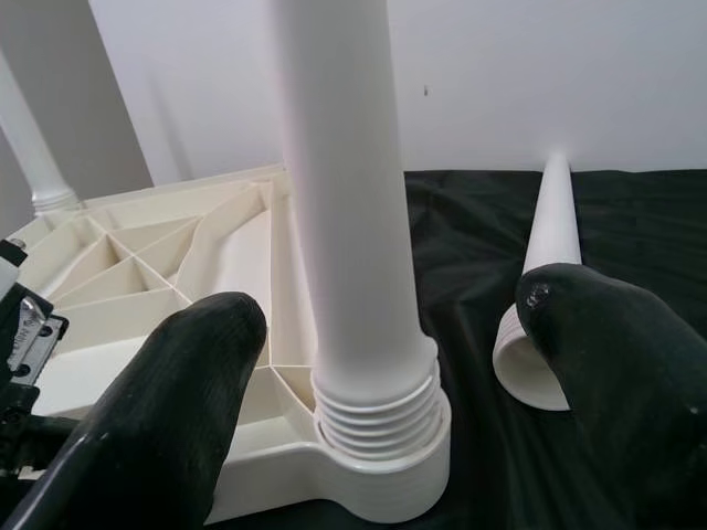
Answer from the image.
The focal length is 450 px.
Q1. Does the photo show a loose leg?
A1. yes

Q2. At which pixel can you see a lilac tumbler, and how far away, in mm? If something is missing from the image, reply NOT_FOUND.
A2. NOT_FOUND

